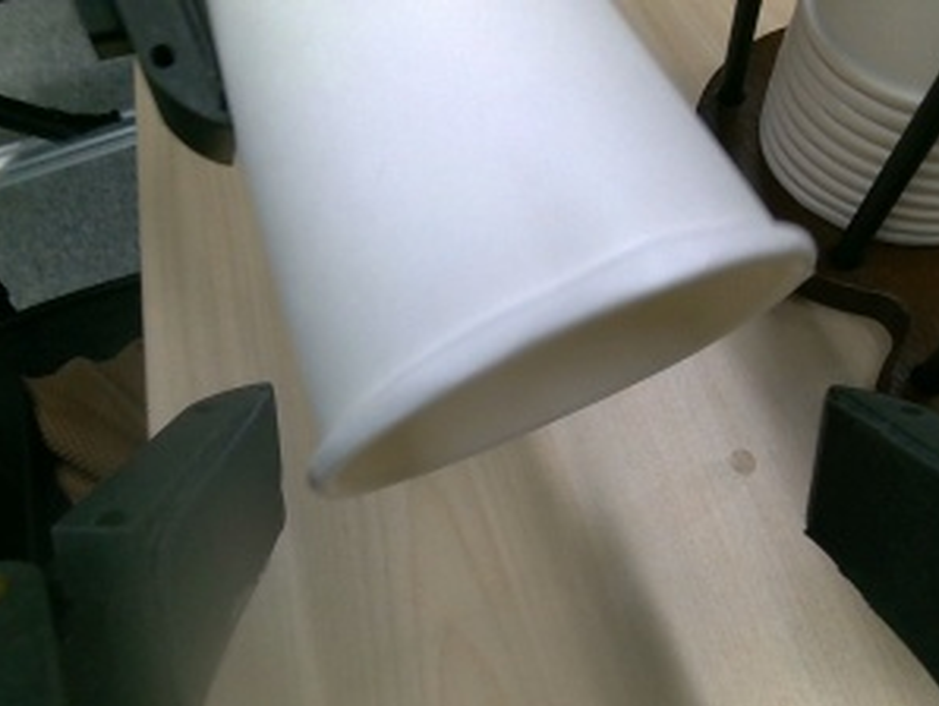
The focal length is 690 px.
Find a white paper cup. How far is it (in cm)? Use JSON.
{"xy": [524, 241], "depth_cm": 6.2}
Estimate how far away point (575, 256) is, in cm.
6.0
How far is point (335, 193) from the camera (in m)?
0.07
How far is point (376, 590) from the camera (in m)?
0.17
